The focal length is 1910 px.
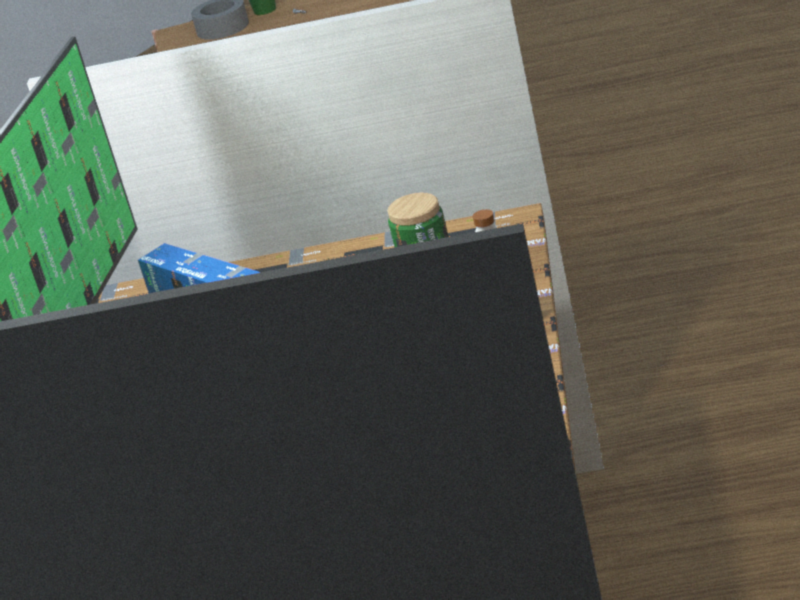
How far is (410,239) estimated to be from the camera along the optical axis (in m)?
2.87

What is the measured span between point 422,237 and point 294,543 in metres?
0.71

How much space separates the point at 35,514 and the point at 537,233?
1075 mm

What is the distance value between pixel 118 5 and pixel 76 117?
3.15m

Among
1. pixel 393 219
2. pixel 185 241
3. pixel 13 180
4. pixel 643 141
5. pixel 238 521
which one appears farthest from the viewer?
pixel 643 141

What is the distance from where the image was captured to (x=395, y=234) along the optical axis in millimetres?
2881

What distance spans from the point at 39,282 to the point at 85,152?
284 mm

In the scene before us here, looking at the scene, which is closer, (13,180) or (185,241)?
(13,180)

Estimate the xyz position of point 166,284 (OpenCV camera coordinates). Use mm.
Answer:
(-342, -23, 2802)

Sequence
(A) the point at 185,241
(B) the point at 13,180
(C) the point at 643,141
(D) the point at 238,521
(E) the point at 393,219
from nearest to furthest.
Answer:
1. (D) the point at 238,521
2. (B) the point at 13,180
3. (E) the point at 393,219
4. (A) the point at 185,241
5. (C) the point at 643,141

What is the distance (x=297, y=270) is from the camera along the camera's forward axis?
211.1 centimetres

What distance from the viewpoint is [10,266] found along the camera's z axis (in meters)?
2.61

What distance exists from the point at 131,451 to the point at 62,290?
603mm

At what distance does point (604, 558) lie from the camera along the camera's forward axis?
11.058ft

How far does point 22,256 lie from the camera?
265.3 centimetres

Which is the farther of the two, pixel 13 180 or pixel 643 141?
pixel 643 141

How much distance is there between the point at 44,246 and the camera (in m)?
2.73

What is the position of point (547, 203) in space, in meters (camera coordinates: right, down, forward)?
(0.256, -0.168, 3.321)

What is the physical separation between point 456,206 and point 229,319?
4.069 ft

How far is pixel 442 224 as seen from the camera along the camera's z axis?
288.4cm

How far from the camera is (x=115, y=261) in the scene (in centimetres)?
296.9

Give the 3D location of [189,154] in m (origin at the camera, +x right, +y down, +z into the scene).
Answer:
(-0.361, -0.250, 3.280)
